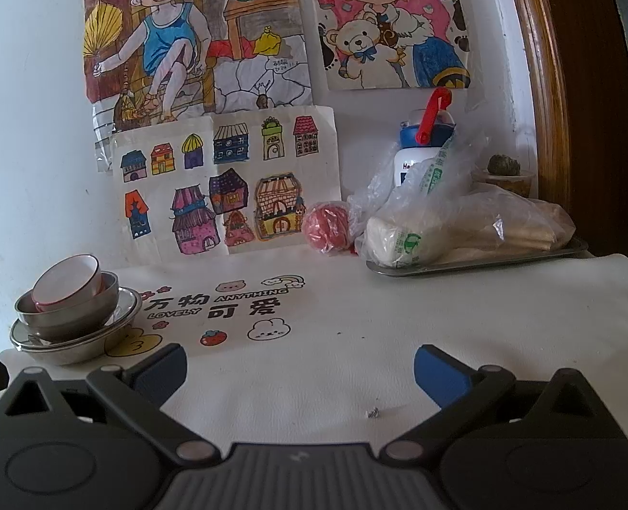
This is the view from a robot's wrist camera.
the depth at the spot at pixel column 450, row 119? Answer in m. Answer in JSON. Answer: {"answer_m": 0.464}
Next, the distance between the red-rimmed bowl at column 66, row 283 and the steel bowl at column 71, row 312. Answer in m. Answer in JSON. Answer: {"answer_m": 0.051}
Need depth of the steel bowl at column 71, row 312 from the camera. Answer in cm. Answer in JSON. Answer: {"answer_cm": 28.0}
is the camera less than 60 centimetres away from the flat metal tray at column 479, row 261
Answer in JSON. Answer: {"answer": true}
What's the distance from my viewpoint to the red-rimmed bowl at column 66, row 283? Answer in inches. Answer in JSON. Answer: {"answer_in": 12.3}
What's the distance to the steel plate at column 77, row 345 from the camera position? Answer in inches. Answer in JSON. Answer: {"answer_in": 10.5}
